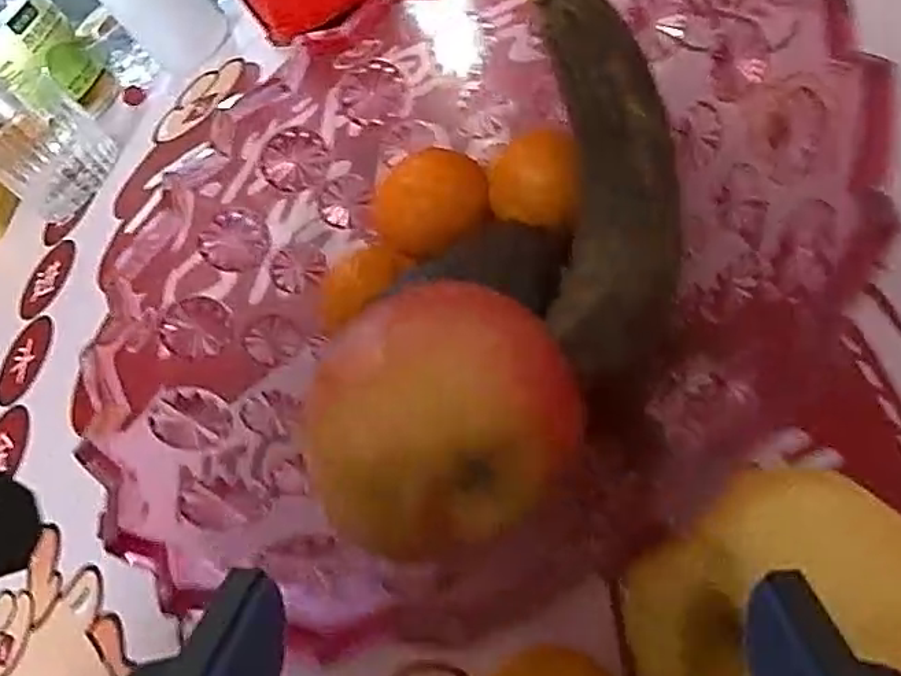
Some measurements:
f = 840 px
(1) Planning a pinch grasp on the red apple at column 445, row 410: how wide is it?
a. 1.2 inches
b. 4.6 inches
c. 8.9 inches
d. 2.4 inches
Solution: d
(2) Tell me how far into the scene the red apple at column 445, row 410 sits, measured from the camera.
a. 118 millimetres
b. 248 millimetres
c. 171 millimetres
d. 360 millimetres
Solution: c
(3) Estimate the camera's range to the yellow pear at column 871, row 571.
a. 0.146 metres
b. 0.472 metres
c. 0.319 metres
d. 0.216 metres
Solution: a
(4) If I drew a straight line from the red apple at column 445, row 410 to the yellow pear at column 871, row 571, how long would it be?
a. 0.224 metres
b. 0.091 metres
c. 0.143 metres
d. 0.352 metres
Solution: b
